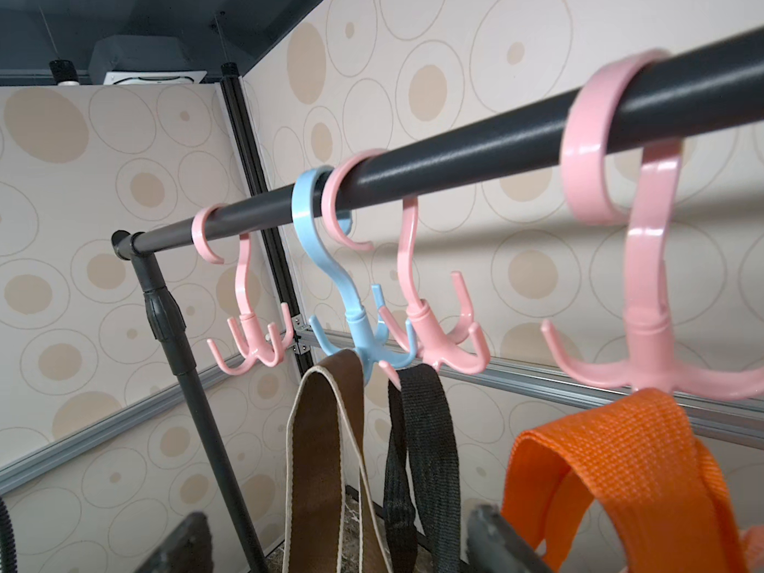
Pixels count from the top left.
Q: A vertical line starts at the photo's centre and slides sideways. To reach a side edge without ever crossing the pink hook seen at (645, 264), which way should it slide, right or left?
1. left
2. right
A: 1
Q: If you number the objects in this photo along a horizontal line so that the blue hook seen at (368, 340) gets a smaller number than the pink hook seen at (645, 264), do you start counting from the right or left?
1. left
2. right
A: 1
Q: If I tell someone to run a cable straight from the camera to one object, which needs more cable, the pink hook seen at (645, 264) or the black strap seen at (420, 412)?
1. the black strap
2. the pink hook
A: 1
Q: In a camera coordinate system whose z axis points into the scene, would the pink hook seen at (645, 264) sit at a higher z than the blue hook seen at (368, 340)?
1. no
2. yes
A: 1
